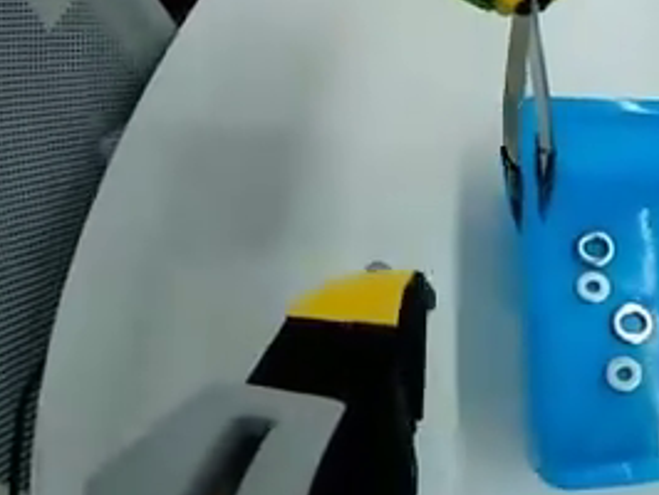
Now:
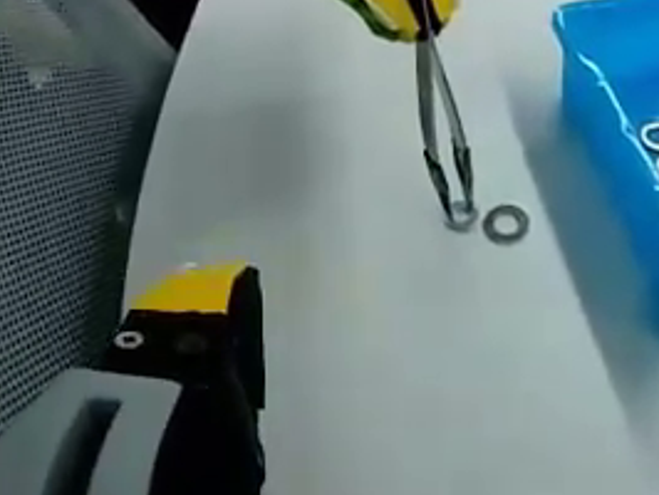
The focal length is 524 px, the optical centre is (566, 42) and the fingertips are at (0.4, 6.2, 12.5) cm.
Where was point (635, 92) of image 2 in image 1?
[589, 196]
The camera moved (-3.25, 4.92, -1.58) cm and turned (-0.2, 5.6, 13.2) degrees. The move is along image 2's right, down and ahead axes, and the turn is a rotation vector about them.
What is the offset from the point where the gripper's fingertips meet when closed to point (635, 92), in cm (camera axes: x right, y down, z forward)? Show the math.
In image 1: (589, 196)
Lens distortion: small
With the camera's turn undone = (589, 196) rotated by (0.2, -5.6, -13.2) degrees = (572, 190)
Disparity in y = 190 − 92 = 98 px
Pixels from centre = 190 − 42 = 148 px
Depth = (focal length × move down − pixels from centre × move ahead) ÷ disparity = (524 × 4.92 − 148 × (-1.58)) ÷ 98 = (2578.08 − (-233.84)) ÷ 98 = 2811.92 ÷ 98 = 28.7 cm
Right of the camera = (x − centre x) × depth ÷ focal length = (635 − 566) × 28.7 ÷ 524 = 3.8 cm
Down from the camera = (y − centre y) × depth ÷ focal length = (92 − 42) × 28.7 ÷ 524 = 2.7 cm
From the fingertips = (right, down, depth) − fingertips = (3.8, 2.7, 28.7) − (0.4, 6.2, 12.5) = (3.4, -3.5, 16.2) cm
Would the fingertips close on that exact spot? no
